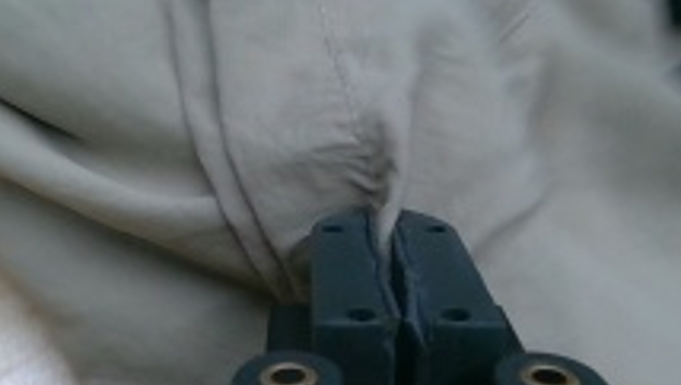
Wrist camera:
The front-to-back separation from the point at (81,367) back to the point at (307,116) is 3.5 cm.
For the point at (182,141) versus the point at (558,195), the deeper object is the point at (558,195).
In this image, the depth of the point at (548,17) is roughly 21.6 cm.
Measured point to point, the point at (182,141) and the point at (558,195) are 9.4 cm apart.
